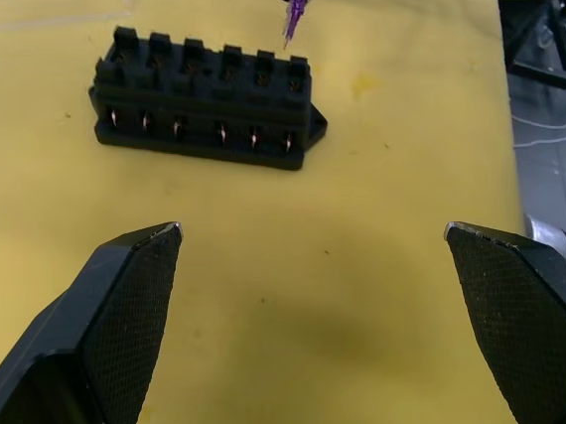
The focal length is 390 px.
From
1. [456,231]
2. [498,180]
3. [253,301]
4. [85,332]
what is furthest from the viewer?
[498,180]

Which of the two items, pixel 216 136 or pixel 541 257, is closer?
pixel 541 257

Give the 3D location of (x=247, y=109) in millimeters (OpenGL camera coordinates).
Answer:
(-15, 45, -171)

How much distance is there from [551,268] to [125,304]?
7.6 centimetres

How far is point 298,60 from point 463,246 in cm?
11.8

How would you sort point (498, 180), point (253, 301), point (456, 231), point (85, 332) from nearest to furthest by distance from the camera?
point (85, 332)
point (456, 231)
point (253, 301)
point (498, 180)

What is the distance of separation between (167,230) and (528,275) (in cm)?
7.6

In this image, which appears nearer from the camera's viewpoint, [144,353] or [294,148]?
[144,353]

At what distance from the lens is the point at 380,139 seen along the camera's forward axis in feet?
0.676

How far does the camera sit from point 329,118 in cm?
21.0

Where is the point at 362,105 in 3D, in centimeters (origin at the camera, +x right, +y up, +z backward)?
(4.5, 6.0, -21.8)

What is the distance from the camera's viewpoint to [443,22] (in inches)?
10.89

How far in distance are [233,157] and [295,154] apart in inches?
1.14

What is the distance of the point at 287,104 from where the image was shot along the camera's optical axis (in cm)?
17.1

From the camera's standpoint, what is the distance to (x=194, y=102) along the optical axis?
16.8cm

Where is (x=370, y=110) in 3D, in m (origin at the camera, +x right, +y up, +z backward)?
(0.049, 0.057, -0.217)

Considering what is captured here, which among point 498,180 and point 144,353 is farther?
point 498,180

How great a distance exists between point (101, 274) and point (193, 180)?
119 mm

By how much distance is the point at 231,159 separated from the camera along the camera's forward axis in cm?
18.5

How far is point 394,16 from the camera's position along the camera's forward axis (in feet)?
0.892

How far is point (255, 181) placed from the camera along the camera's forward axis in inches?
7.31

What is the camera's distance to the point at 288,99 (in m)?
0.170

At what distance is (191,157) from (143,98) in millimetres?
35
